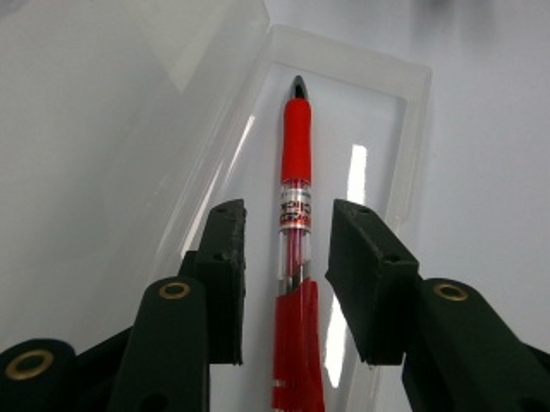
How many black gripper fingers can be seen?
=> Two
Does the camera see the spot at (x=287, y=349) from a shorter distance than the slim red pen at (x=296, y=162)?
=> Yes.
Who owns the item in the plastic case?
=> Can't tell from the photo
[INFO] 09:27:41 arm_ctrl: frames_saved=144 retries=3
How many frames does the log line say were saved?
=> The log line says 144 frames were saved.
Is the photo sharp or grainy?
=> The photo looks a little soft and grainy.
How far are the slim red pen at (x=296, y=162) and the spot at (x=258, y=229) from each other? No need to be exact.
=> 3 cm.
